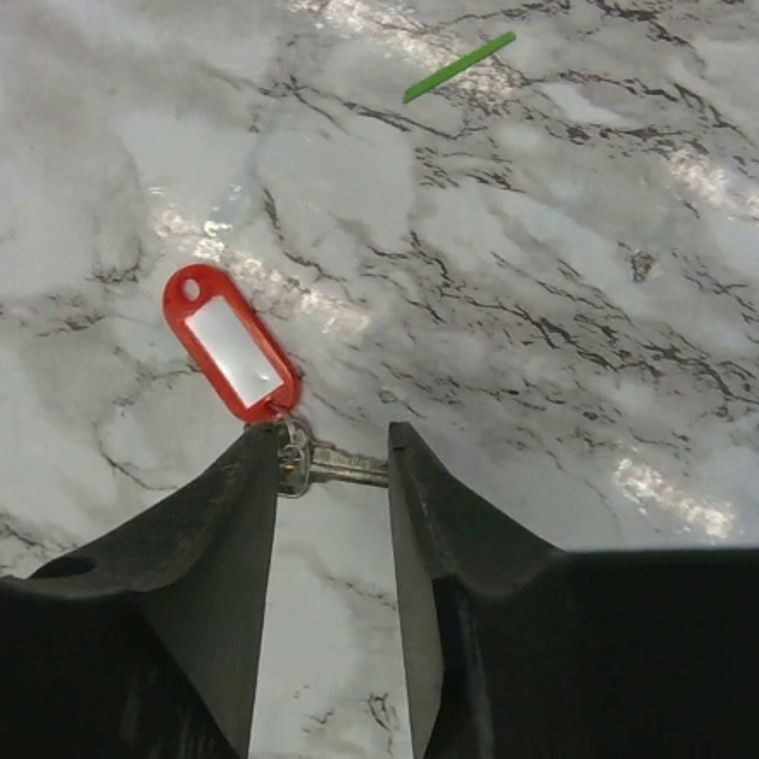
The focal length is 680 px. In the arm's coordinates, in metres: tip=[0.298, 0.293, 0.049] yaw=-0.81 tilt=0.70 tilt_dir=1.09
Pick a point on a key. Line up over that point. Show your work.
Key: at (351, 471)
Going straight down, the gripper lands at: (369, 395)
Error right in the picture ≈ -0.006 m
Error up in the picture ≈ -0.023 m
Picture right, in the arm's axes = (cos(yaw), sin(yaw)) = (cos(-0.81), sin(-0.81)) = (0.689, -0.724)
Picture up, in the arm's axes = (-sin(yaw), cos(yaw)) = (0.724, 0.689)
Move = error right × picture right + error up × picture up = -0.006 × (0.689, -0.724) + (-0.023) × (0.724, 0.689) = (-0.021, -0.012) m
Goal = tip + move = (0.298, 0.293) + (-0.021, -0.012) = (0.277, 0.281) m
Distance to move = √((-0.021)² + (-0.012)²) = 0.024 m
Already lined up (within 0.02 m)? 0.024 ≥ 0.02, so no
